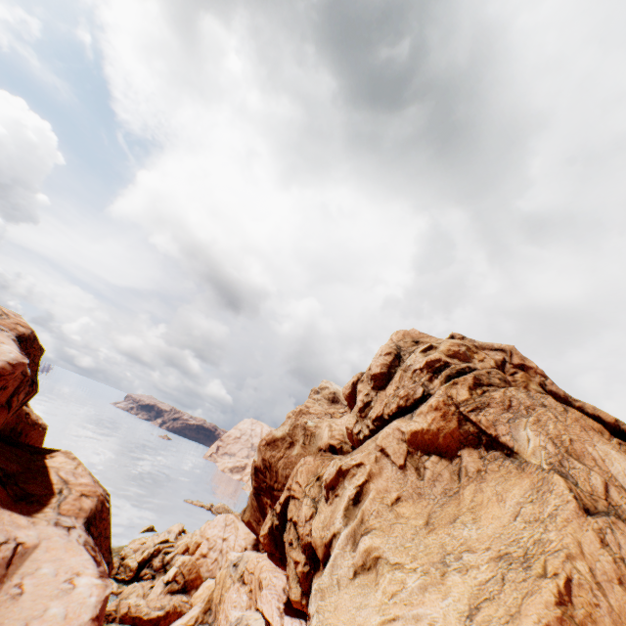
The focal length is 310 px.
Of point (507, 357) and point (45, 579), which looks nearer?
point (45, 579)

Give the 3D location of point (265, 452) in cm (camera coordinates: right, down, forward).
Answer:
(-559, 1642, 3688)

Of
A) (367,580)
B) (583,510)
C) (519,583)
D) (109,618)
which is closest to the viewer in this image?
(519,583)

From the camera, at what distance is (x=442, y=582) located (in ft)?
44.3

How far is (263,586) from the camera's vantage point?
86.3 ft

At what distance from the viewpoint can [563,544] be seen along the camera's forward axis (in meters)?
13.9

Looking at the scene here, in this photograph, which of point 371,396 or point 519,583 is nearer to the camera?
point 519,583

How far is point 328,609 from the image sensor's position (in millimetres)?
13422

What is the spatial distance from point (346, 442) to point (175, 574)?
2810cm

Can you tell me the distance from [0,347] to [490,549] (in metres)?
31.1

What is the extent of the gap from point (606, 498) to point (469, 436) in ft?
22.8

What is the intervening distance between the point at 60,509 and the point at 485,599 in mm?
23943

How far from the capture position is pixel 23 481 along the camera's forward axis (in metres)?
19.9

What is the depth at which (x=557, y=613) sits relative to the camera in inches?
463

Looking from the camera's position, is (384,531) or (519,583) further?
(384,531)

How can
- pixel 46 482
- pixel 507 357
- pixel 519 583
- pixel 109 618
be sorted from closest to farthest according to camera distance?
pixel 519 583 → pixel 46 482 → pixel 507 357 → pixel 109 618

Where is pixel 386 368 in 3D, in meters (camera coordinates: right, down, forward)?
(6.05, 4.53, 25.66)

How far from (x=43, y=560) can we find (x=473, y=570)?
69.8ft

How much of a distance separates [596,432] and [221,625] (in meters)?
34.6

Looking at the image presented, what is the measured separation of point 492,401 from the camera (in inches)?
843

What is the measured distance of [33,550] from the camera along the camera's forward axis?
54.0ft

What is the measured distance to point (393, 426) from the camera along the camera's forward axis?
20938mm

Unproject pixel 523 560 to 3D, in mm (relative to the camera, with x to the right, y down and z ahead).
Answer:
(9155, 10769, 13594)
